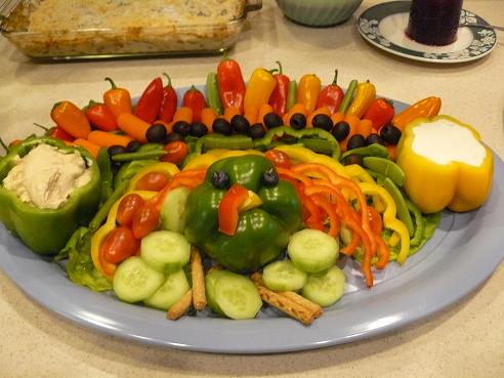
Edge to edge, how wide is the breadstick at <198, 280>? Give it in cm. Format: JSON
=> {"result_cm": 0.8}
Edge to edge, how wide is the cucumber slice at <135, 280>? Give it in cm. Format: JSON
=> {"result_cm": 3.9}
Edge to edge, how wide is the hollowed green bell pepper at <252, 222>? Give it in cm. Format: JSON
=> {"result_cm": 8.6}
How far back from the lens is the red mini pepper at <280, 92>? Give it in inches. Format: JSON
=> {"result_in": 33.3}
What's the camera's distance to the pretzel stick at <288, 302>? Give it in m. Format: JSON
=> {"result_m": 0.650}
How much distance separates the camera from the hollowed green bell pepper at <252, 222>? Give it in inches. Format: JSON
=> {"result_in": 26.4}
